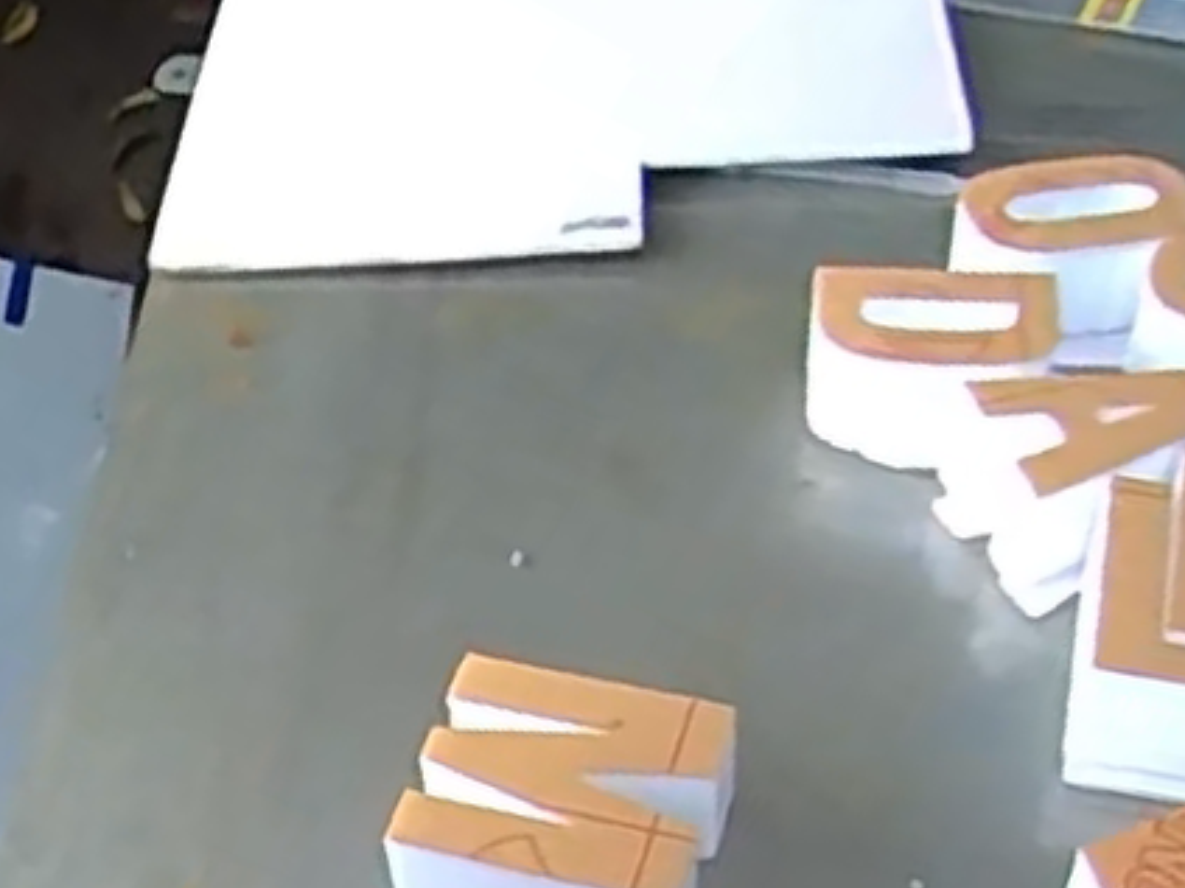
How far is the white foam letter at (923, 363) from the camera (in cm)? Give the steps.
Endpoints: (805, 349), (1056, 349)
True size: about 9.0 cm
Size in pixels = 1056 - 805 = 251 px
Focal length: about 1770 px
Depth = focal length * true size / size in pixels = 1770 * 9.0 / 251 = 63.5 cm
